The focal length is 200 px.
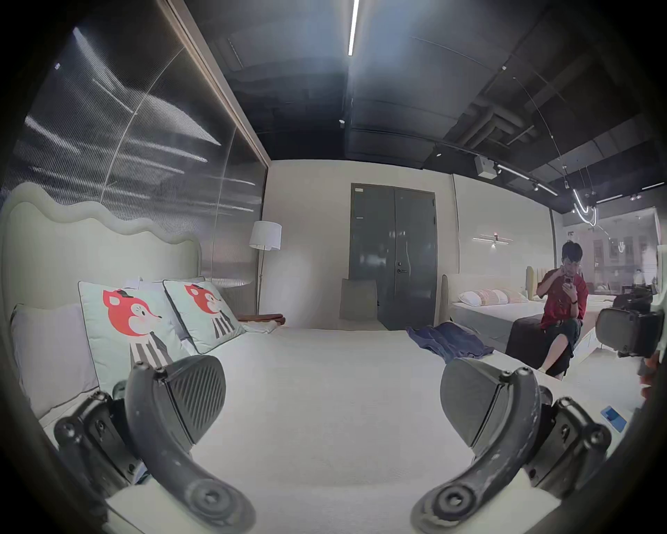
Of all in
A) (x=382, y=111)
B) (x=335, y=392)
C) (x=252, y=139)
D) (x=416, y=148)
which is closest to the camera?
(x=335, y=392)

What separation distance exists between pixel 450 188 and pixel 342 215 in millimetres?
2065

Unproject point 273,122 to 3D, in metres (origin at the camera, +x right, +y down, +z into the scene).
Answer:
(-1.141, -2.753, 3.001)

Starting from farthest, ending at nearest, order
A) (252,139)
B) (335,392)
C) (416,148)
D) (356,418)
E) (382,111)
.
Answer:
(416,148) → (252,139) → (382,111) → (335,392) → (356,418)

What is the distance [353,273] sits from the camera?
113.60 inches

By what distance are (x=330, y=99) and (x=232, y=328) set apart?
3.40 meters

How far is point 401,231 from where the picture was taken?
115.30 inches

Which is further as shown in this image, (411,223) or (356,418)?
(411,223)

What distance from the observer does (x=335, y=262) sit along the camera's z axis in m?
2.88

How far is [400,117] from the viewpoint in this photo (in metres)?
1.86

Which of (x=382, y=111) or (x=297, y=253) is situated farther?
(x=297, y=253)

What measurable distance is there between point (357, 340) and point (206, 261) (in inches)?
57.02

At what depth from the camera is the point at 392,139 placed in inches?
91.88

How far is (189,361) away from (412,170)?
3.65 meters

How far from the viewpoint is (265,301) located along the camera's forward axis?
277.7 cm

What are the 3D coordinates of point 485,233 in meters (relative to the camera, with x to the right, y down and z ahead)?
(2.768, -0.626, 2.898)

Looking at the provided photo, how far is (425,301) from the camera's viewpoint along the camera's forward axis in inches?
114.41

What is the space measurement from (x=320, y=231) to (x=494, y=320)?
2.57 meters

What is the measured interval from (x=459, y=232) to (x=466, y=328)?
1635 mm

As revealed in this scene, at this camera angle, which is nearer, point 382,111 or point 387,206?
point 382,111

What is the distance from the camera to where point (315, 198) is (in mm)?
2924

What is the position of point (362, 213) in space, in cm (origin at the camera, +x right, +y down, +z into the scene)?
(44.6, -83.1, 292.7)

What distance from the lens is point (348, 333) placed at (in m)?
1.22
